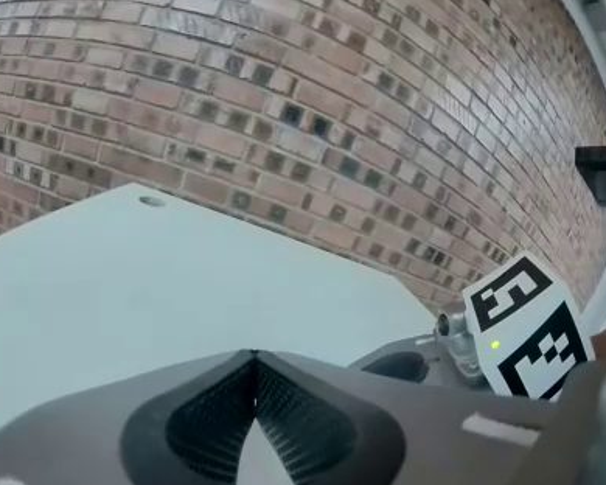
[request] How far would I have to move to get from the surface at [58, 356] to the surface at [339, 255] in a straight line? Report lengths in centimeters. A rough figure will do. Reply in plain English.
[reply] The distance of the surface at [58, 356] from the surface at [339, 255] is about 64 cm.
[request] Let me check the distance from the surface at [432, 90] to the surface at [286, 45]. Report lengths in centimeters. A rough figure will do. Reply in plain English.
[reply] In the real scene, the surface at [432, 90] and the surface at [286, 45] are separated by 41 cm, point to point.
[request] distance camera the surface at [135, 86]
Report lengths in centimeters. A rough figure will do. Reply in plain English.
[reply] Looking through the camera, the surface at [135, 86] is about 39 cm away.
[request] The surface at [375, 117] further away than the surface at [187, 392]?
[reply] yes
